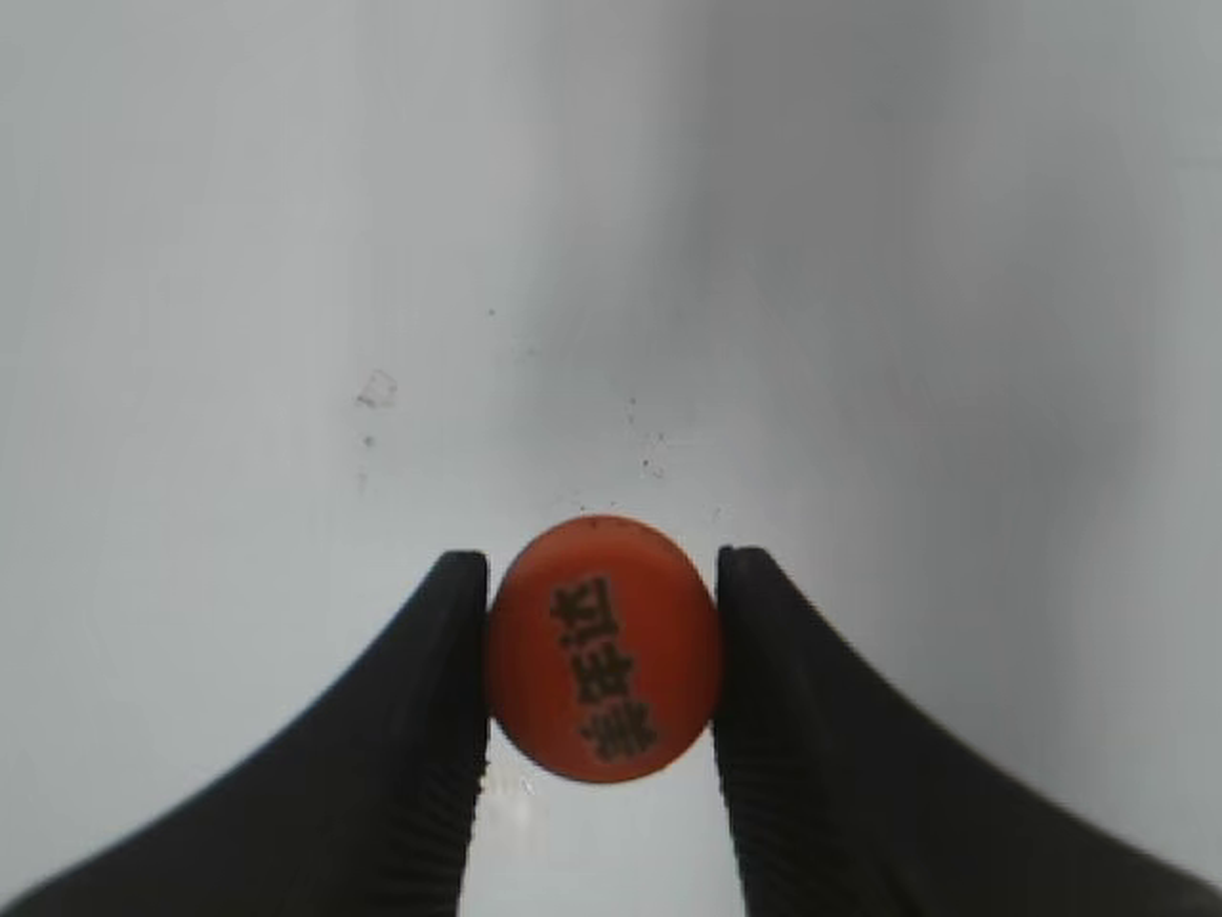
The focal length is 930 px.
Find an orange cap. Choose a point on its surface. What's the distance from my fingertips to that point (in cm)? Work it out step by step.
Where the fingertips would meet: pixel (606, 622), depth ≈ 12.1 cm
Orange cap: pixel (604, 629), depth ≈ 10.3 cm
Forward = object depth - fingertip depth = 10.3 - 12.1 = -1.8 cm
Right of the fingertips ≈ 0.0 cm
Down from the fingertips ≈ -0.3 cm
Total distance = sqrt(forward^2 + right^2 + down^2) = sqrt((-1.8)^2 + 0.0^2 + (-0.3)^2) = 1.8 cm
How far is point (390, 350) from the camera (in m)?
0.172
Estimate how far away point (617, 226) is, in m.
0.165
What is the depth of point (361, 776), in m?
0.072
